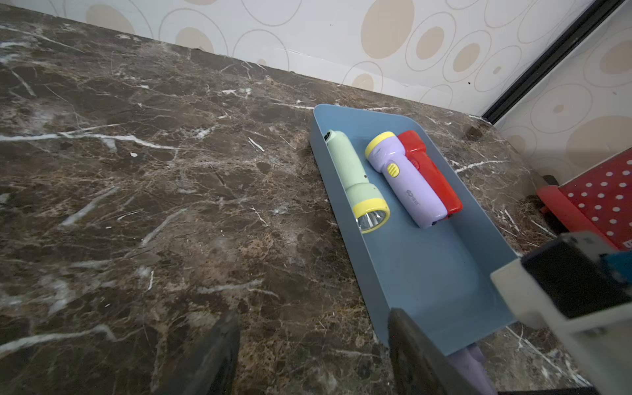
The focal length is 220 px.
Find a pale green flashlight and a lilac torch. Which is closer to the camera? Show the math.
Pale green flashlight: at (367, 202), depth ~ 20.9 cm
Lilac torch: at (385, 152), depth ~ 28.4 cm
Depths: 20.9 < 28.4
Closer to the camera: pale green flashlight
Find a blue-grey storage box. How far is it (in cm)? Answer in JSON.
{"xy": [422, 270], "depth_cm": 23.8}
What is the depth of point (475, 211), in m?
0.275
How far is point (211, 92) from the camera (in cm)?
29.7
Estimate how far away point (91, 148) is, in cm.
19.9
